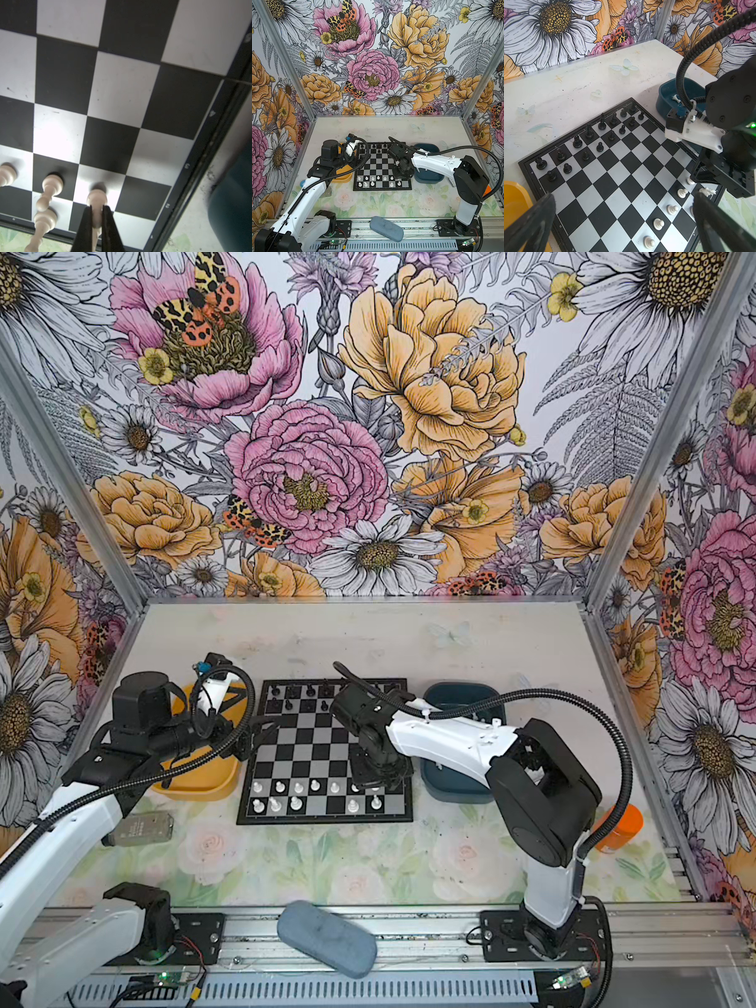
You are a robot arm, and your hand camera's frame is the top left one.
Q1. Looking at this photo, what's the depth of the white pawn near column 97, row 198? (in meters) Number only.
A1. 0.100

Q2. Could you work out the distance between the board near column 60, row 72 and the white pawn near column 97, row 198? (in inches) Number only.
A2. 3.4

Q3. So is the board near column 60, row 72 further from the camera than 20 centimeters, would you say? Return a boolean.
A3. False

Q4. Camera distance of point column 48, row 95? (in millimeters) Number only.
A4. 83

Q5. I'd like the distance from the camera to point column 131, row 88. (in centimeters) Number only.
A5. 8.9

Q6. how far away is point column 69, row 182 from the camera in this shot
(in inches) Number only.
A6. 4.1

